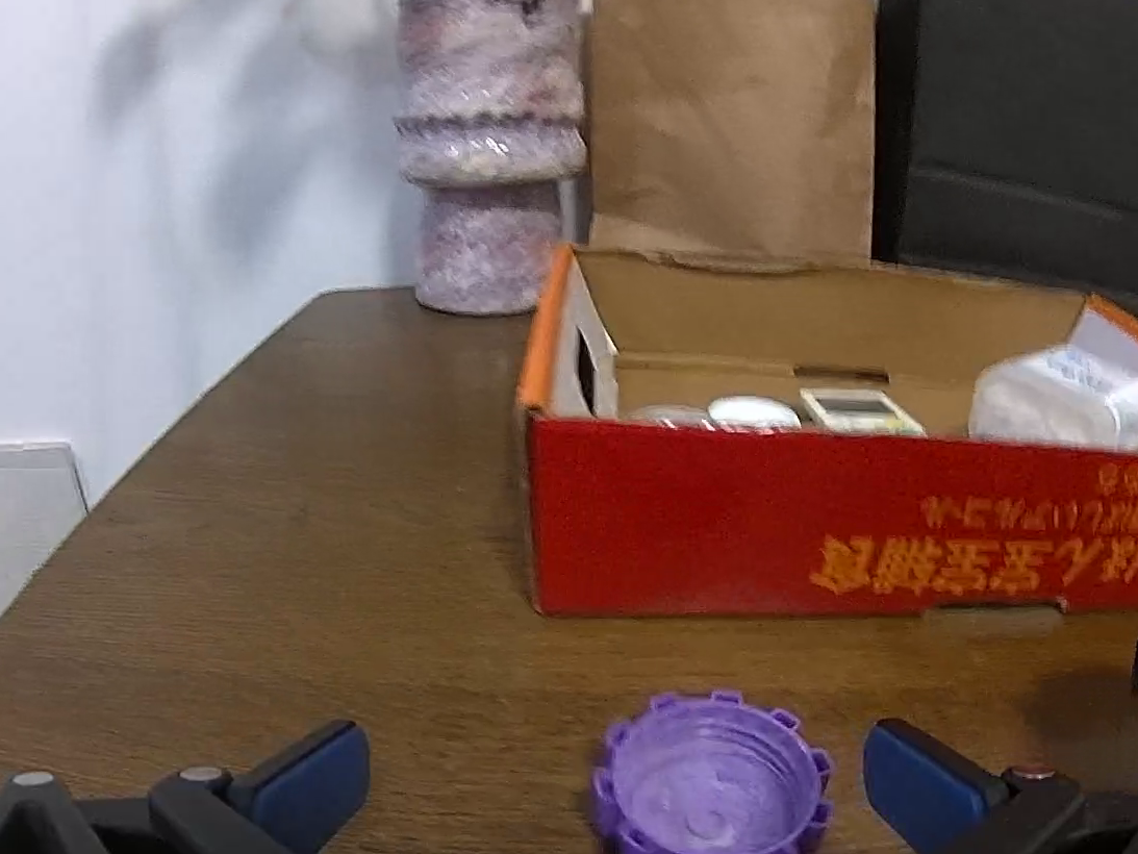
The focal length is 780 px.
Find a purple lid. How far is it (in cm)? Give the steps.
Pixel: (712, 805)
Edge pixels: (593, 797), (824, 797)
Apparent size = 824 - 593 = 231 px
Physical size: about 5.2 cm
Depth = focal length * physical size / apparent size = 780 * 5.2 / 231 = 17.6 cm
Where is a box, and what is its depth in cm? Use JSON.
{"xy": [649, 519], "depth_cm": 22.6}
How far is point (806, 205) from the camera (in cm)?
50.6
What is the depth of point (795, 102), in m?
0.474
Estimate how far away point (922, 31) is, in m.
0.408
